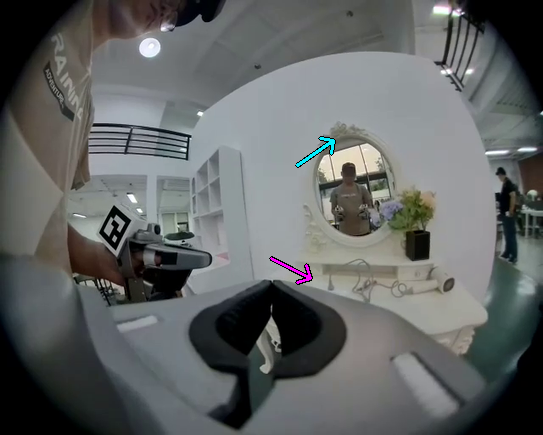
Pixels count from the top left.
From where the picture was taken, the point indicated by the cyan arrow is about 67 centimeters away.
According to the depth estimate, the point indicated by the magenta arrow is 67 centimeters from the camera.
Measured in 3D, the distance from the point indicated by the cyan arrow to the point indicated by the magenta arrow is 82 centimeters.
